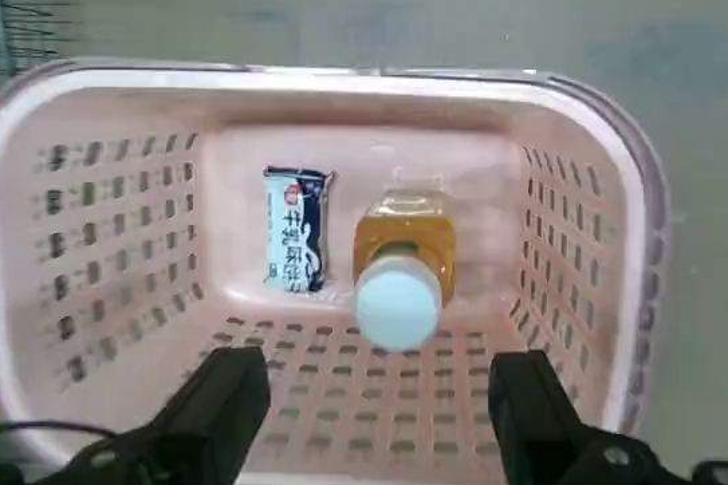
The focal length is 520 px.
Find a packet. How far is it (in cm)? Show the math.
Position in the image: (299, 229)
Edges: (289, 291), (298, 169)
Apparent size = √((298 - 289)² + (291 - 169)²) = 122 px
Actual size ≈ 8.9 cm
Distance from the camera = focal length × actual size / apparent size = 520 × 8.9 / 122 = 37.9 cm
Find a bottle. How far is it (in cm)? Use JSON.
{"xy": [401, 261], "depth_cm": 24.0}
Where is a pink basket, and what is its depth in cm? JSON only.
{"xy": [63, 261], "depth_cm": 26.0}
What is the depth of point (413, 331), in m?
0.228
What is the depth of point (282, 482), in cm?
24.6
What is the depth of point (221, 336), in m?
0.362
